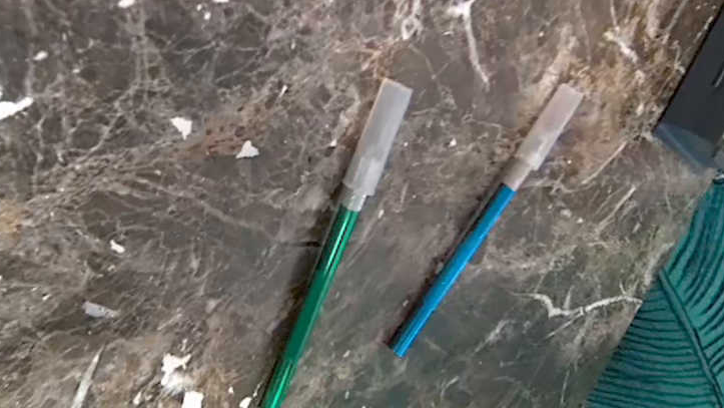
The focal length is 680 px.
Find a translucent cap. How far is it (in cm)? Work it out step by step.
Pixel: (389, 105)
Edges: (351, 208), (399, 83)
Span in pixels = sqrt((399 - 351)^2 + (208 - 83)^2) = 134 px
Real span: about 4.7 cm
Distance = focal length * real span / span in pixels = 680 * 4.7 / 134 = 23.9 cm
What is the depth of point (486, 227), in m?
0.33
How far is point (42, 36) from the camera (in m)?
0.17
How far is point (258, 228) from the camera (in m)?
0.24
